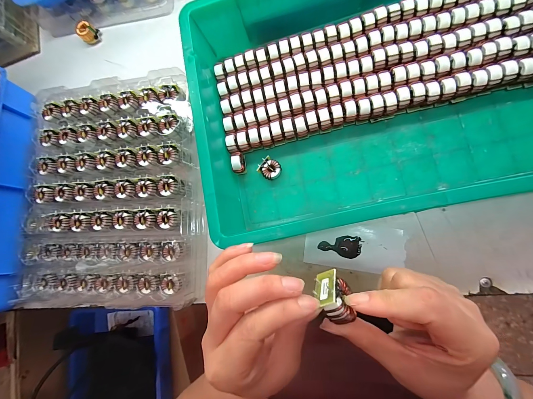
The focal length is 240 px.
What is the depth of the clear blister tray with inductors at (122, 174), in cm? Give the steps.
Opposite edges: (111, 77), (111, 307)
True size ≈ 31.1 cm
Apparent size = 307 - 77 = 230 px
Distance from the camera = focal length × true size / apparent size = 240 × 31.1 / 230 = 32.5 cm
